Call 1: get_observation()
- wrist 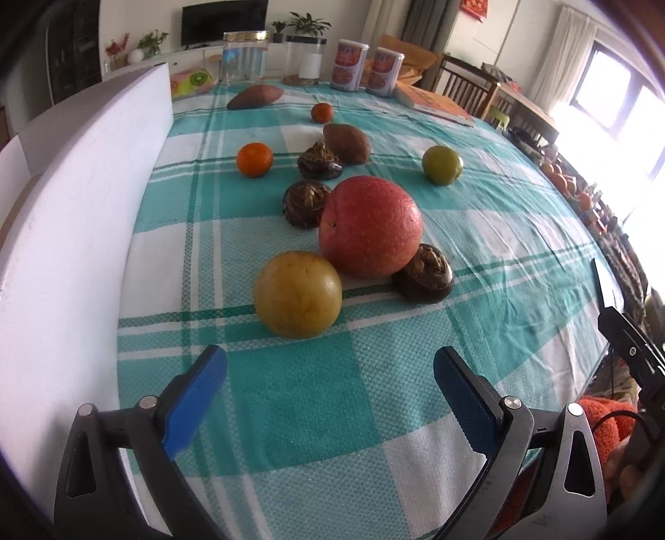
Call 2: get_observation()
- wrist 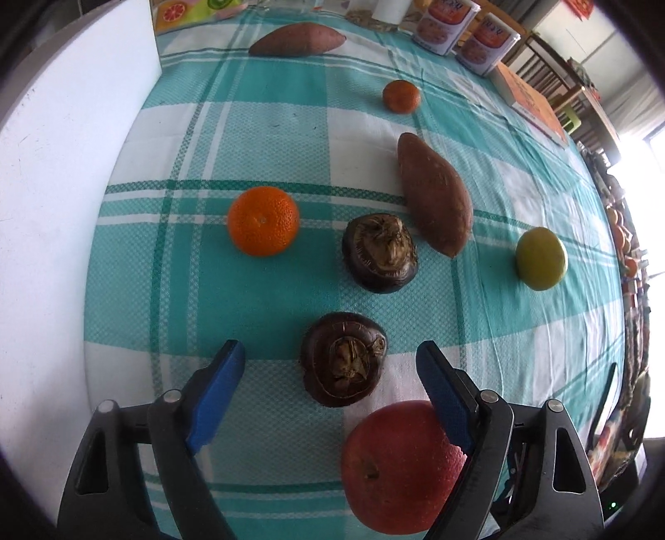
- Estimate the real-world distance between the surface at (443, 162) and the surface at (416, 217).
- 4 centimetres
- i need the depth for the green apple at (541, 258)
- 14 centimetres
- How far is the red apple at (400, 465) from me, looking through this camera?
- 8 centimetres
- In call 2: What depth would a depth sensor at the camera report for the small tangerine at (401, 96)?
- 16 centimetres
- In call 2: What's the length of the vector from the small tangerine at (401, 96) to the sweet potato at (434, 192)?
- 10 centimetres
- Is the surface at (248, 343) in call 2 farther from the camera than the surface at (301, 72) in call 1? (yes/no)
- no
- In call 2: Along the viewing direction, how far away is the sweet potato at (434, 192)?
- 13 centimetres
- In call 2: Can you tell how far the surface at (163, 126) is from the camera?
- 13 centimetres
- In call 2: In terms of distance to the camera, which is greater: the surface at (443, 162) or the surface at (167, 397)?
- the surface at (443, 162)
